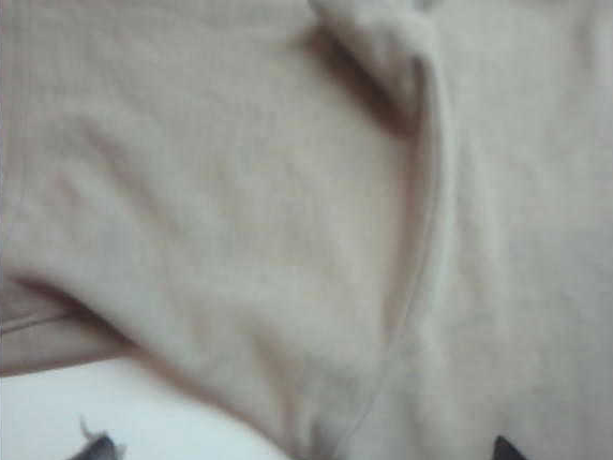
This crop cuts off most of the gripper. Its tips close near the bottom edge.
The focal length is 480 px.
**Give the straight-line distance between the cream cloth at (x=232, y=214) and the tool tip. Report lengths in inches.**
It measures 5.4 in.

